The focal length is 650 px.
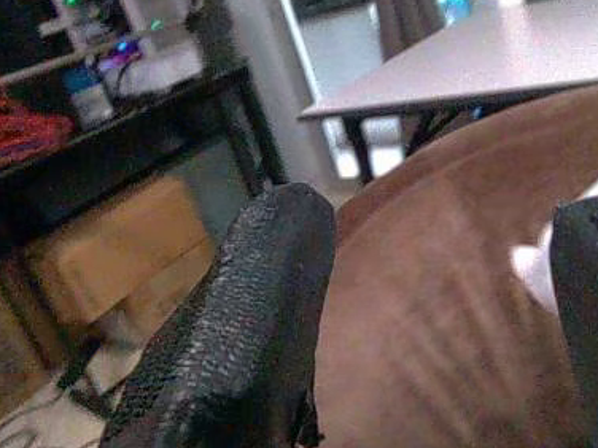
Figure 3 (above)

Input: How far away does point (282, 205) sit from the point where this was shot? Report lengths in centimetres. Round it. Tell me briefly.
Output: 9 cm, roughly.
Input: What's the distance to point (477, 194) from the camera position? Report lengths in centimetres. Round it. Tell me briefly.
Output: Looks like 70 cm.
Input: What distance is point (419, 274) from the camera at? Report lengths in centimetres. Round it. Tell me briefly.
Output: Looks like 69 cm.
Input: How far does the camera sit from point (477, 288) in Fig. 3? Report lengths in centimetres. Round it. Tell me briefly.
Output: Estimated at 69 cm.
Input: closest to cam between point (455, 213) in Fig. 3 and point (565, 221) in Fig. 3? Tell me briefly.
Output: point (565, 221) in Fig. 3
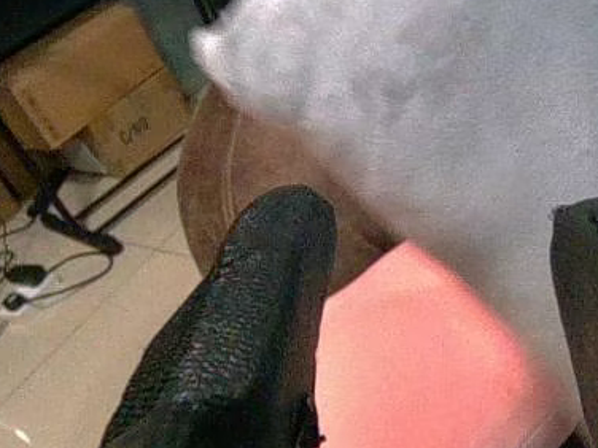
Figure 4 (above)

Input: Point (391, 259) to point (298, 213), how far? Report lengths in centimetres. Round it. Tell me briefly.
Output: Approximately 50 cm.
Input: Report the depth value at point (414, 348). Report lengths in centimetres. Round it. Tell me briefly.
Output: Its depth is about 47 cm.
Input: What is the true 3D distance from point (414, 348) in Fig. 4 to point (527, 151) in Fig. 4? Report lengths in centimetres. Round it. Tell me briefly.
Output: Just about 30 cm.
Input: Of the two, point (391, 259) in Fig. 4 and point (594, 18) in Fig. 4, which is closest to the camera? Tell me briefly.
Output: Point (594, 18) in Fig. 4 is in front.
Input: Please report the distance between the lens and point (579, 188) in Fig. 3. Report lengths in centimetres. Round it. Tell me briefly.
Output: The depth is 65 cm.
